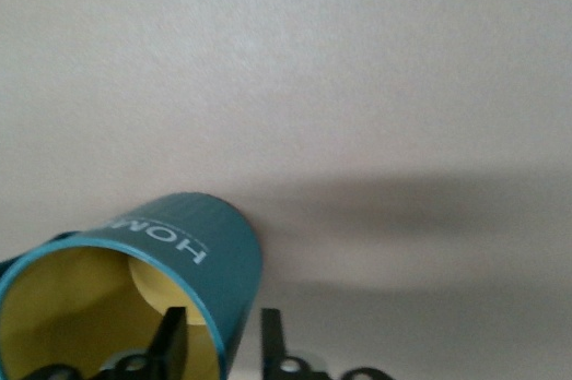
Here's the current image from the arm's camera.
In the wrist view, how should the gripper be shifted to sit in line with the cup at (86, 297)? -> Left: 6.7 cm and up: 0.0 cm
How far away from the viewer does the cup at (86, 297) sit? -> 19.8 cm
